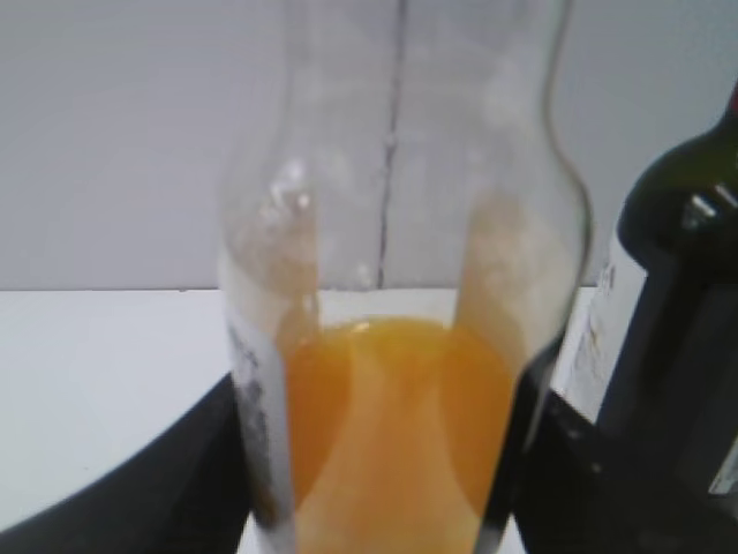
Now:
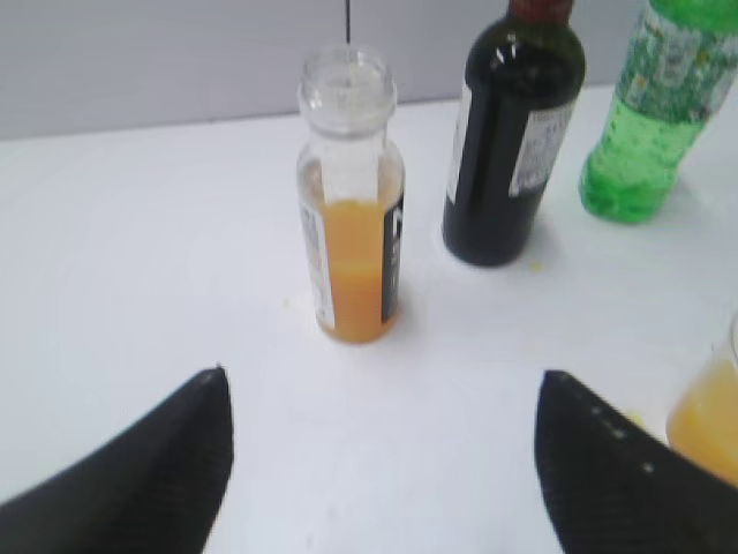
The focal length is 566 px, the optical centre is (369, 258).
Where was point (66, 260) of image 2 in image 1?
out of view
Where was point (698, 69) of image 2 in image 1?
out of view
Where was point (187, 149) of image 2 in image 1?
[151, 317]
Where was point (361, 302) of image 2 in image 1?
out of view
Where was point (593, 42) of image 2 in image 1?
hidden
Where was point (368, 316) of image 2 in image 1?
out of view
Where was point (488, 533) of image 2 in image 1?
out of view
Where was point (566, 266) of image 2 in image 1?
out of view
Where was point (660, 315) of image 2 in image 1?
out of view
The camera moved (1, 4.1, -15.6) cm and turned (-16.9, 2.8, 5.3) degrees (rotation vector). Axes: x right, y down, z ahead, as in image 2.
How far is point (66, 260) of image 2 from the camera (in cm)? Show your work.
Match in image 1: out of view, so can't triangulate
Depth ≈ 39.8 cm
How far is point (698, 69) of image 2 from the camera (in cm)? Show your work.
Match in image 1: out of view, so can't triangulate
Depth ≈ 31.9 cm
